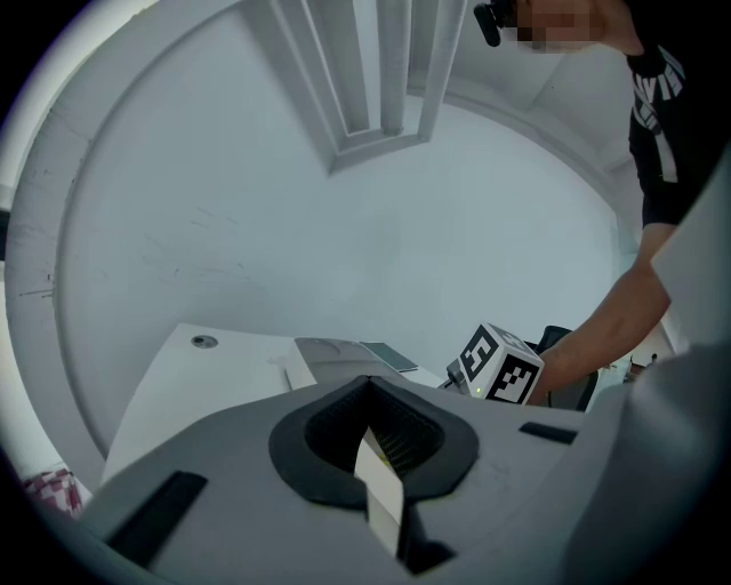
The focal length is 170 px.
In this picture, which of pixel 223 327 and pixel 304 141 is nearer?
pixel 223 327

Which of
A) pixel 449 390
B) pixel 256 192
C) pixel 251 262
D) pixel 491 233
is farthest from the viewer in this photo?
pixel 491 233

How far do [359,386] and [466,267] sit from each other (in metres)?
0.912

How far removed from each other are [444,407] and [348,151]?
1273 millimetres

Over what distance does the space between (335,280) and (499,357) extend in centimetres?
82.6

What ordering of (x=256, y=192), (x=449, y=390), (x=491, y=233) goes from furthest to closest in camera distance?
1. (x=491, y=233)
2. (x=256, y=192)
3. (x=449, y=390)

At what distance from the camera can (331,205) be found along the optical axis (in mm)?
910

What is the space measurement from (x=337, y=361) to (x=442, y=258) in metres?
0.743

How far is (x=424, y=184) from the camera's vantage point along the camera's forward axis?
2.787 ft

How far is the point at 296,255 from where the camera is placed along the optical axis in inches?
35.09

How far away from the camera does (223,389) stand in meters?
0.229

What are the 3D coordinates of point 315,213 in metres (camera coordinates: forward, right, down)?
(0.919, -0.293, -0.454)

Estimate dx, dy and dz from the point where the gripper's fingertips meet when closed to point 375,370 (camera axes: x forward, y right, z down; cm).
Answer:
(22.8, 0.9, 11.1)

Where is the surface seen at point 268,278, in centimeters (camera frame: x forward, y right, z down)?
(72.2, -44.5, -6.2)

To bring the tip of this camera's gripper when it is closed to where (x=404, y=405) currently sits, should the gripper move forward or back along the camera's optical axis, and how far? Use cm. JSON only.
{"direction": "back", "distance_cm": 4.2}

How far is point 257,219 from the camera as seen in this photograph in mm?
551

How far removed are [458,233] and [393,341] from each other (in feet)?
2.167

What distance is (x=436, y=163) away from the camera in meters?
0.843

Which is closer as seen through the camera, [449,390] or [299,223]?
[449,390]

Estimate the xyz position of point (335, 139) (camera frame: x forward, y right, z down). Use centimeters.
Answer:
(82.8, -18.9, -91.4)

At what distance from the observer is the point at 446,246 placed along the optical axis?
2.728 ft

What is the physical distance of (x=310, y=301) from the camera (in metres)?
0.911

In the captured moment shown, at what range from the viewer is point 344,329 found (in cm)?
88.6

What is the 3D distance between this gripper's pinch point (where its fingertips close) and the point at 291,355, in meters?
0.303

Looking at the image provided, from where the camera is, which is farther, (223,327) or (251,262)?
(251,262)

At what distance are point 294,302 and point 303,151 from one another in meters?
0.768

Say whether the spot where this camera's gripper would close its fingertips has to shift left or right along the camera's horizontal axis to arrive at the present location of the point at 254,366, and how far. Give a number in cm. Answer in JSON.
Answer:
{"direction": "left", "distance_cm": 26.4}
